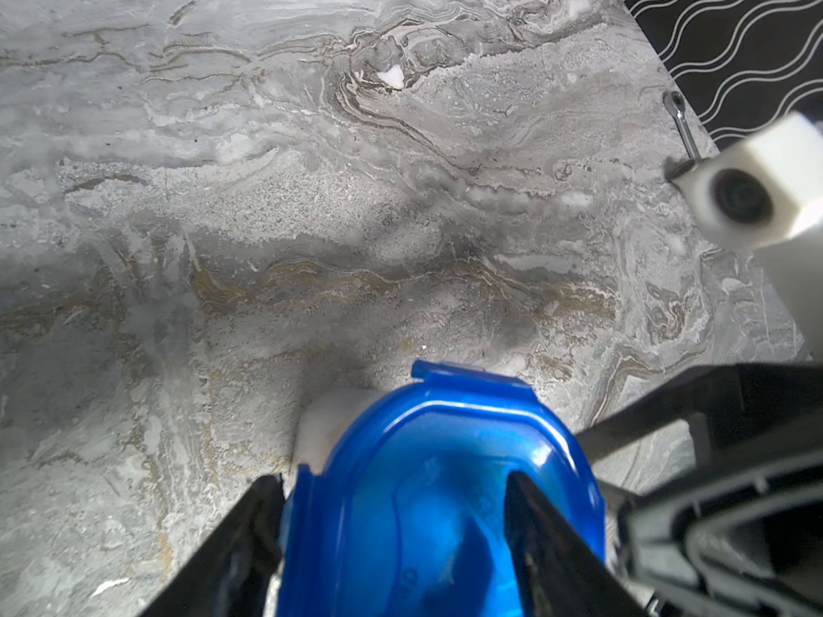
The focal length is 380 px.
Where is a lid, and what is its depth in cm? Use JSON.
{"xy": [398, 566], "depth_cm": 9.1}
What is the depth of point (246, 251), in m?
0.223
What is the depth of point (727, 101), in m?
0.401
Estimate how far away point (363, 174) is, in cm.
25.4
